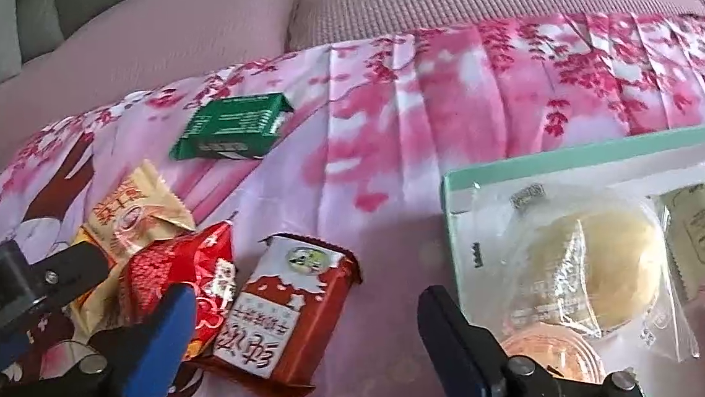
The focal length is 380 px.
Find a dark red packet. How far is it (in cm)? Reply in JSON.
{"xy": [280, 323], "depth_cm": 14.6}
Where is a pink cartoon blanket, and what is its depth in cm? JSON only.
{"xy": [389, 151], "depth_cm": 21.3}
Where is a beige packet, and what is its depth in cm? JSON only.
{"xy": [132, 219], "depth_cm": 19.9}
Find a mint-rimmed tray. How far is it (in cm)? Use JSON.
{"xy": [607, 151], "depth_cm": 14.0}
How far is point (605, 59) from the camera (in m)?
0.20
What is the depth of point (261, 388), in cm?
13.2
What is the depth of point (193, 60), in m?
0.43
